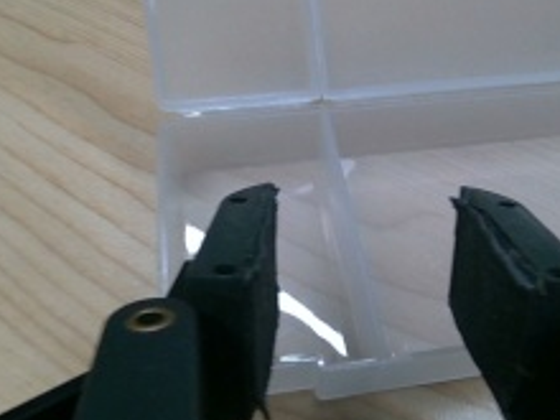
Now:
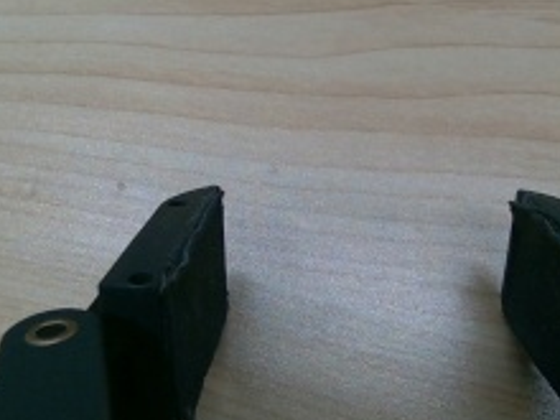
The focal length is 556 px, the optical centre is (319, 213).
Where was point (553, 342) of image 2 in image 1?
on the gripper
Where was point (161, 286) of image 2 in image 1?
on the gripper
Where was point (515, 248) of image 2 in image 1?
on the gripper
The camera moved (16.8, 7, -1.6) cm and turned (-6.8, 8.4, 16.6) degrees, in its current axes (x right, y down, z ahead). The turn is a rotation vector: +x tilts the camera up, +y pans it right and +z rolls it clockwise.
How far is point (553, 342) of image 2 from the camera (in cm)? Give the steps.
In image 1: it moves with the camera, so can't triangulate
Estimated depth ≈ 7.9 cm
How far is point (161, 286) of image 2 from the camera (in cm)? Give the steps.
In image 1: it moves with the camera, so can't triangulate
Estimated depth ≈ 6.5 cm
